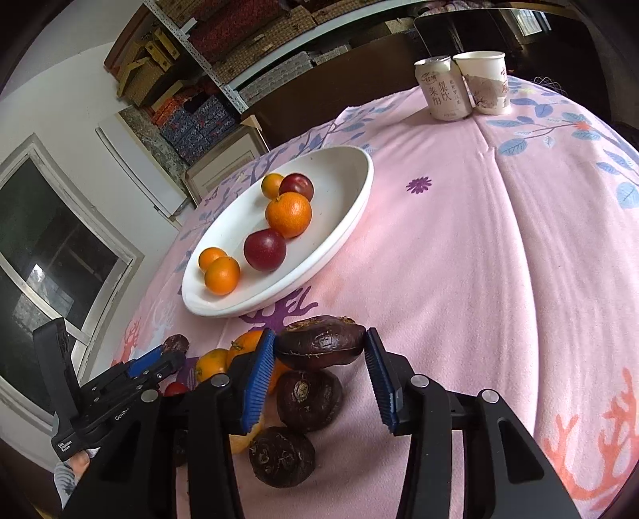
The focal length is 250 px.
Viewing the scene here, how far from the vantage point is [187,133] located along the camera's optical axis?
3.887 ft

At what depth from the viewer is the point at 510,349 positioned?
0.093m

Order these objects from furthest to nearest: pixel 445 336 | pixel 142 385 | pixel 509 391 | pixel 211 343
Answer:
pixel 211 343 > pixel 142 385 > pixel 445 336 > pixel 509 391

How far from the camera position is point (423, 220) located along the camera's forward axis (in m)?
0.180

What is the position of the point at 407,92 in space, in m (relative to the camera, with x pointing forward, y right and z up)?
(0.382, 0.176, 0.367)

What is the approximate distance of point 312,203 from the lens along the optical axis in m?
0.274

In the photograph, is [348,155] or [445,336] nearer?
[445,336]

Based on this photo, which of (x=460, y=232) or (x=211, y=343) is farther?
(x=211, y=343)

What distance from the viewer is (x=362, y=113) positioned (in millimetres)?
409

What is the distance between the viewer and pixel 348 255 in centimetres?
20.0

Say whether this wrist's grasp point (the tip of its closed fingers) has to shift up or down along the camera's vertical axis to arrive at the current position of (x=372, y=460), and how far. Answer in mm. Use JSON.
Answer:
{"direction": "down", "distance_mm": 61}

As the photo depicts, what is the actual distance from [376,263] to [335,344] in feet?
0.299

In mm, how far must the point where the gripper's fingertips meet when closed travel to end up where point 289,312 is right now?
71

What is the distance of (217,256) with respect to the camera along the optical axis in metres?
0.262

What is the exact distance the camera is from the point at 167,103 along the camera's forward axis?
1.033m

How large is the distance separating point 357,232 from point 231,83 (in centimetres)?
121.7

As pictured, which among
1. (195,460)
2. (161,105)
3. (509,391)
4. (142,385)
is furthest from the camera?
(161,105)

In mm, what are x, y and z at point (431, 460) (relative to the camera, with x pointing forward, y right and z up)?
(41, 26, -45)

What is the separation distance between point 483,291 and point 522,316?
0.030m

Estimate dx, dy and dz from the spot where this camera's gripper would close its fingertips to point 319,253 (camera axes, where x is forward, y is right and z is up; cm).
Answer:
(3.2, -0.2, 4.9)

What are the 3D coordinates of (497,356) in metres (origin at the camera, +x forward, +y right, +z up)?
(0.096, 0.089, -0.043)

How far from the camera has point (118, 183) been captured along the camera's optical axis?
977 mm

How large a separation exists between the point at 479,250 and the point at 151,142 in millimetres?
1751

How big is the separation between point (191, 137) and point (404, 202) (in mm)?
1548

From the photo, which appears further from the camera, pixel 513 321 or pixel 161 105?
pixel 161 105

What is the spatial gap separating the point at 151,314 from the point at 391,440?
0.424 meters

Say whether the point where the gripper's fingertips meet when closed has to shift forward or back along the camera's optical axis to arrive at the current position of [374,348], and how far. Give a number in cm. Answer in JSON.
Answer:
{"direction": "back", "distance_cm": 3.3}
